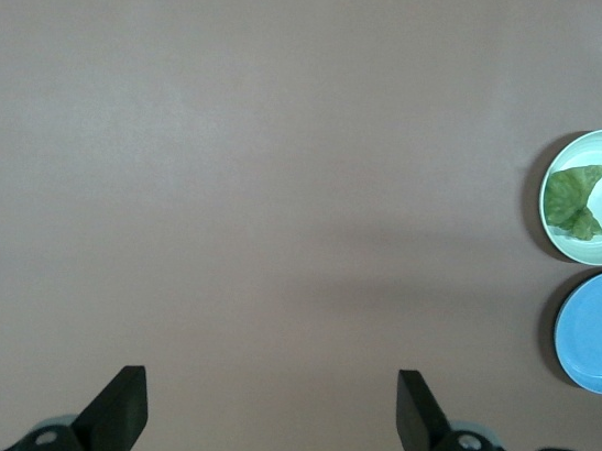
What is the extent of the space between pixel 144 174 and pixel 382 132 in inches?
13.49

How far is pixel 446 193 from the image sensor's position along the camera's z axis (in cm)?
62.8

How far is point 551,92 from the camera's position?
62.1 cm

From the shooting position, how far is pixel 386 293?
640mm

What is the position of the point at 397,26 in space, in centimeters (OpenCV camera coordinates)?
(13.6, -27.8, 59.8)

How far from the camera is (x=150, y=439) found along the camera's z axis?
0.644 meters

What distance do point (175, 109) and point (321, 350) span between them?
41.0 centimetres

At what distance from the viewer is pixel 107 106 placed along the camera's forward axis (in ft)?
1.924

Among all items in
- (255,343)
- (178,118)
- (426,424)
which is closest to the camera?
(426,424)

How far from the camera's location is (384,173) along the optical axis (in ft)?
2.032

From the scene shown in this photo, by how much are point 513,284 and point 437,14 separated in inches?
16.23

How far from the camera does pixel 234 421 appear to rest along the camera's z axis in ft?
2.127

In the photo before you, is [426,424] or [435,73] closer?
[426,424]

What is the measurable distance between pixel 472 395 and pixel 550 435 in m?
0.152

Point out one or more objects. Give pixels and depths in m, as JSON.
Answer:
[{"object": "lettuce", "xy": [573, 199], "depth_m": 0.608}]

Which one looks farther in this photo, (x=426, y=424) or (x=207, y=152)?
(x=207, y=152)

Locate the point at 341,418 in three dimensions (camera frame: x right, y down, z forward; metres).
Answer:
(0.063, 0.300, 0.657)

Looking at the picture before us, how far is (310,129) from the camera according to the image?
1.988 feet
